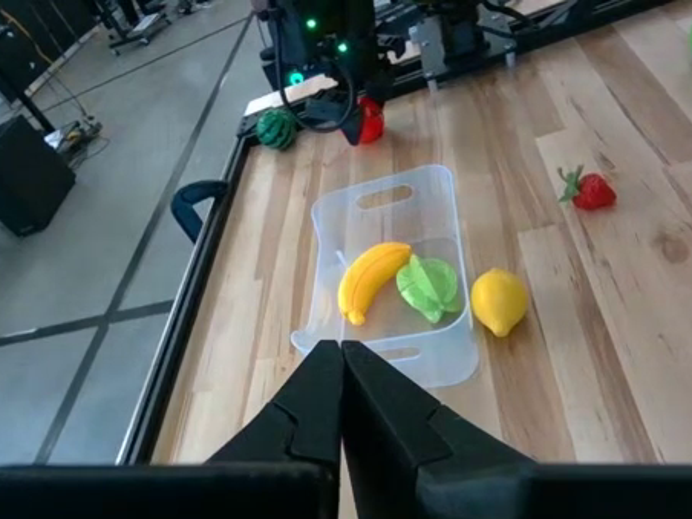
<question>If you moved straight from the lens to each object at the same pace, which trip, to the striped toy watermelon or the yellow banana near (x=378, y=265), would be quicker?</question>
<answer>the yellow banana</answer>
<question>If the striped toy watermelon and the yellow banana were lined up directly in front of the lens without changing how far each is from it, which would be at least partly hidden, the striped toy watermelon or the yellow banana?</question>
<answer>the striped toy watermelon</answer>
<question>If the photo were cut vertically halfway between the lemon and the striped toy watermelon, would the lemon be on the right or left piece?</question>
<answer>right</answer>
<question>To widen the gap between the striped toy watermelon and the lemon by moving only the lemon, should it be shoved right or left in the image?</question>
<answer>right</answer>
